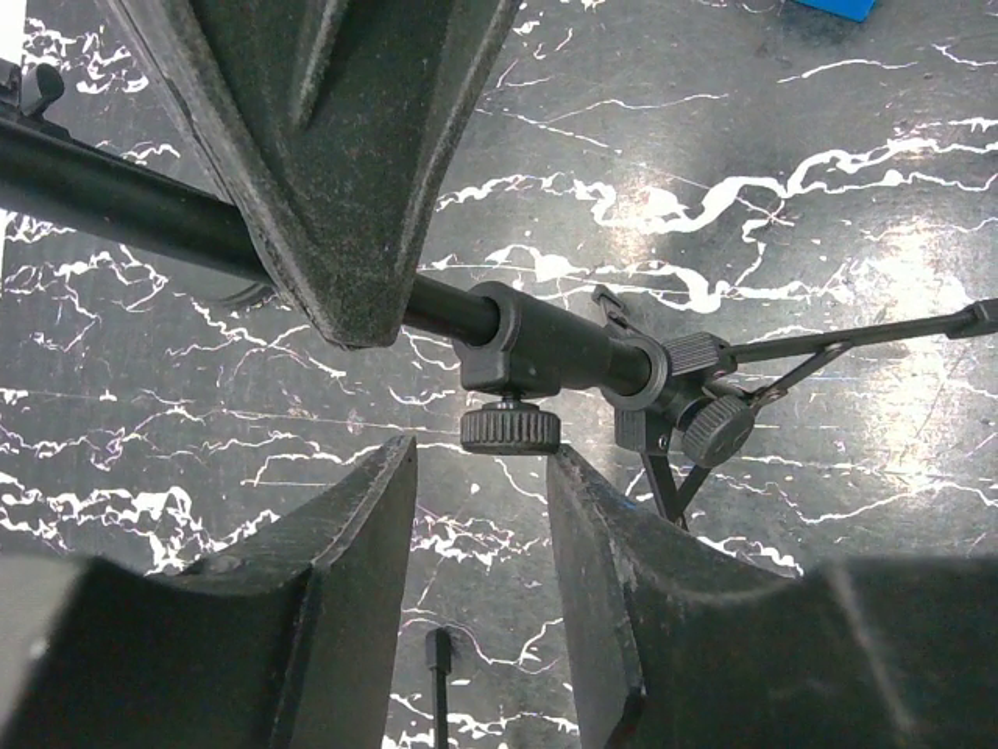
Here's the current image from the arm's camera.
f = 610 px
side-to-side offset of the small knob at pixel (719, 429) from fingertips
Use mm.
right by 76 millimeters
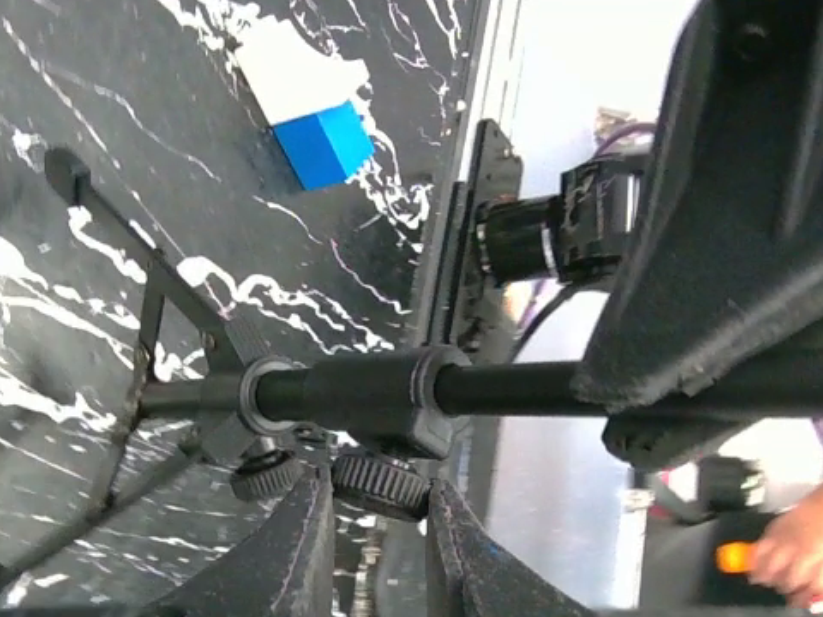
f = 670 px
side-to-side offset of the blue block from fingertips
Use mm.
left by 31 millimeters
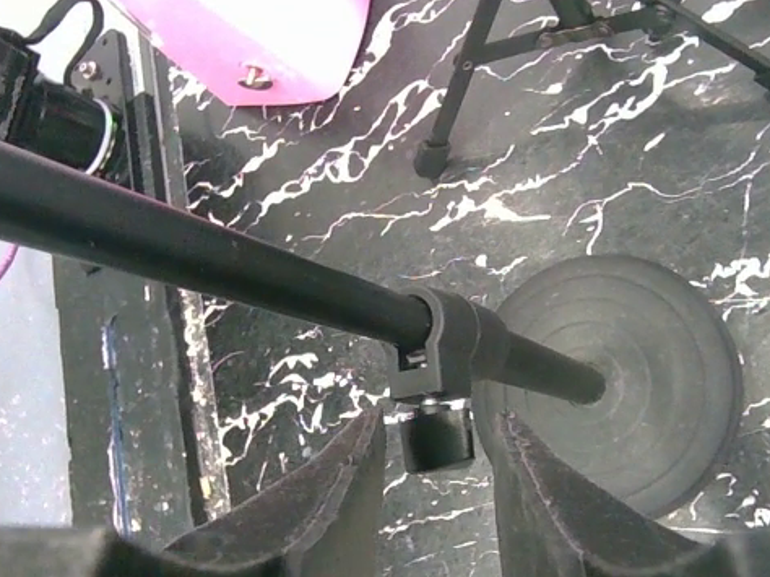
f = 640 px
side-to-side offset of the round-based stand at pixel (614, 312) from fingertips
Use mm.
right by 75 millimeters
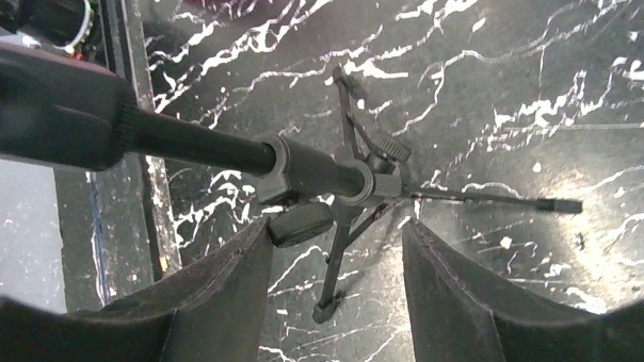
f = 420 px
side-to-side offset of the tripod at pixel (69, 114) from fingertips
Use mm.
left by 50 millimeters
